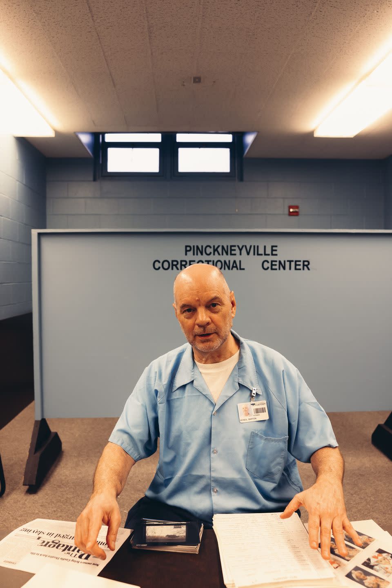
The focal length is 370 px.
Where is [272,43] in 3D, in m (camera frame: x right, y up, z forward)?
(0.47, 1.53, 2.28)

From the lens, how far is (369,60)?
244 centimetres

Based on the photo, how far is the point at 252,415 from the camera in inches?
40.2

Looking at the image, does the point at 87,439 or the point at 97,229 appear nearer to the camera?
the point at 97,229

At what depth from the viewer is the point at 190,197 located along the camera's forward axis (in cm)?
434

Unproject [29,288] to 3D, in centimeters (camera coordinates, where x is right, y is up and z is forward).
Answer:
(-166, 5, 372)

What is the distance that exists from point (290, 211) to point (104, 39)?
2779mm

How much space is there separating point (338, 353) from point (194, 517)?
1637 millimetres

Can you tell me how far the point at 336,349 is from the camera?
2340mm

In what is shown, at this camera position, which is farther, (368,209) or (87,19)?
(368,209)

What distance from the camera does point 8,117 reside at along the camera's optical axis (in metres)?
3.11

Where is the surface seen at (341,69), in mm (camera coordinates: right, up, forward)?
(1003, 1542, 2562)

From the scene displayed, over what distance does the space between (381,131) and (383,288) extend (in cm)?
211

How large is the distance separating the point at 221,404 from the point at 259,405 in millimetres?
104

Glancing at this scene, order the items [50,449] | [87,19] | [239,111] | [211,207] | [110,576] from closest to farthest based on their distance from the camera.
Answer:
[110,576] < [87,19] < [50,449] < [239,111] < [211,207]

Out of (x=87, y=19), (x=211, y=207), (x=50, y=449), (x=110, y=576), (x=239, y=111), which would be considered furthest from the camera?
(x=211, y=207)

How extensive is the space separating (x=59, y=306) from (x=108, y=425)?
140 cm

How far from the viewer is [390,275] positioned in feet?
7.62

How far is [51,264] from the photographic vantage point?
2.22 metres

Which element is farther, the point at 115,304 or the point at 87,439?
the point at 87,439

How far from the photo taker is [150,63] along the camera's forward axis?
2.49m

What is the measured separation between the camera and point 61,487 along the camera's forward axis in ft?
7.25

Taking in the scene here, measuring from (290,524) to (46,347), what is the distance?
1838mm
